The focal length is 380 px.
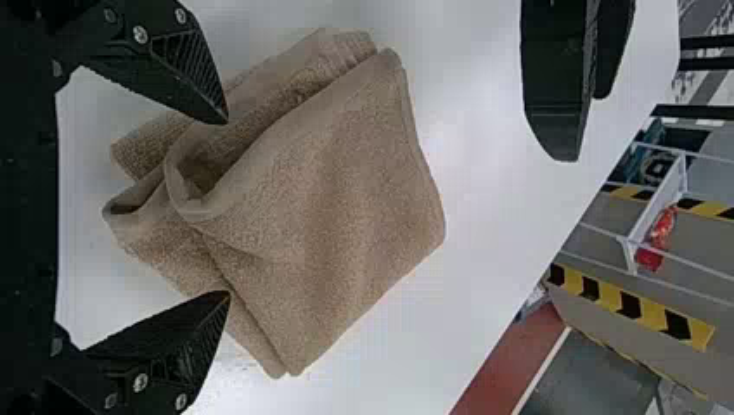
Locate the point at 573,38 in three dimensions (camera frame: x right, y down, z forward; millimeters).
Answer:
(85, -71, 158)

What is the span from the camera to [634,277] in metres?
1.814

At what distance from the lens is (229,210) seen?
225 millimetres

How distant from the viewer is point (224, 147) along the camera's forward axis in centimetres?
23.5

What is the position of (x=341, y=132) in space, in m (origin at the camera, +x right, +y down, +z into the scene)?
(-0.022, -0.052, 0.267)

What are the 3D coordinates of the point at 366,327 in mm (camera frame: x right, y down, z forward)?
(-6, 120, 368)

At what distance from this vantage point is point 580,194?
0.546m

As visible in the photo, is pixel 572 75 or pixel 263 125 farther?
pixel 263 125

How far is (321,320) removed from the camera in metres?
0.289

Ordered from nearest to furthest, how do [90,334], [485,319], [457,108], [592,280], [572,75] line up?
[572,75] → [90,334] → [457,108] → [485,319] → [592,280]

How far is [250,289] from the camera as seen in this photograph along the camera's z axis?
0.840 ft

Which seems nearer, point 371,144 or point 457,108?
point 371,144

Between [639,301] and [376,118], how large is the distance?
2.030 meters

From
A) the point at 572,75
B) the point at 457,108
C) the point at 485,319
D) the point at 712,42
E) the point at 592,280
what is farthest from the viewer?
the point at 592,280

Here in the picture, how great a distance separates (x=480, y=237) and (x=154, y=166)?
1.108 ft

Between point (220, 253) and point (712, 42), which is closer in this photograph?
point (220, 253)

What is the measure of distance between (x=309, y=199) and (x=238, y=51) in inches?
4.24

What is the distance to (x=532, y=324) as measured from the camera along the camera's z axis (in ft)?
8.016

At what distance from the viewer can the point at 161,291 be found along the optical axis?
25.5cm

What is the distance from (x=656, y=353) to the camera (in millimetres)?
1940

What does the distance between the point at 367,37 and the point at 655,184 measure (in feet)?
7.963

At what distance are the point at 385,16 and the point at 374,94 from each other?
0.073 metres

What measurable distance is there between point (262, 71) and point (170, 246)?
0.408ft
